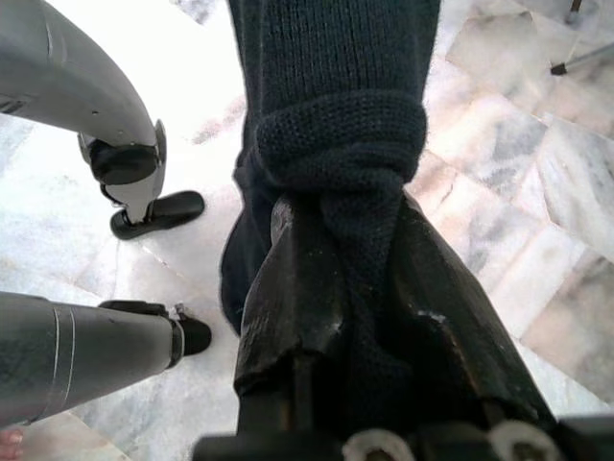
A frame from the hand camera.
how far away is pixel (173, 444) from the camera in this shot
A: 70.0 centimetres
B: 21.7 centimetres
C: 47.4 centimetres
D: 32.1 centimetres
A
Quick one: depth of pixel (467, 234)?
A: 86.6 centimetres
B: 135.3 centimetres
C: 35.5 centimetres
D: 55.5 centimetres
A
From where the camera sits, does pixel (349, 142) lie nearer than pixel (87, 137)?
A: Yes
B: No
A
